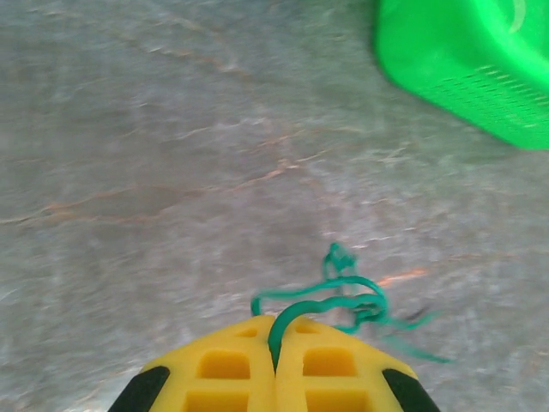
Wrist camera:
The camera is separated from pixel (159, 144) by 18.1 cm.
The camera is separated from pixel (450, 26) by 17.1 cm.
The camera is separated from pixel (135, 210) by 17.3 cm.
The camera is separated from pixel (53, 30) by 16.6 cm.
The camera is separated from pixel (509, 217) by 29.9 cm.
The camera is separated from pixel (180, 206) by 18.2 cm.
